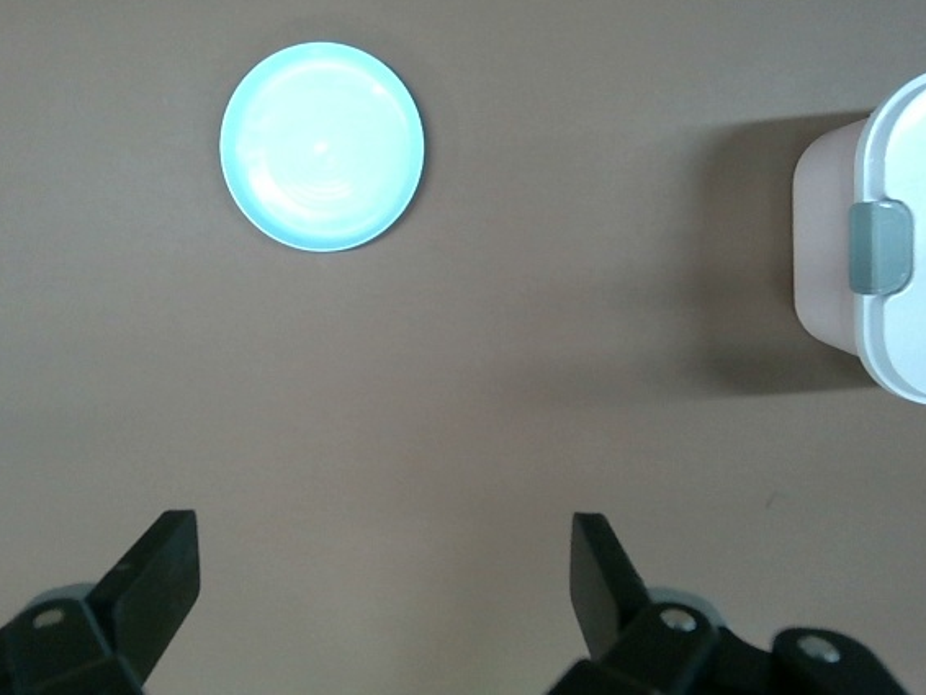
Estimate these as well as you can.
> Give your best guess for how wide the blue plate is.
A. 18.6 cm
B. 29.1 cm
A
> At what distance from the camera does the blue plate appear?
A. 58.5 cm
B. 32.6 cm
A
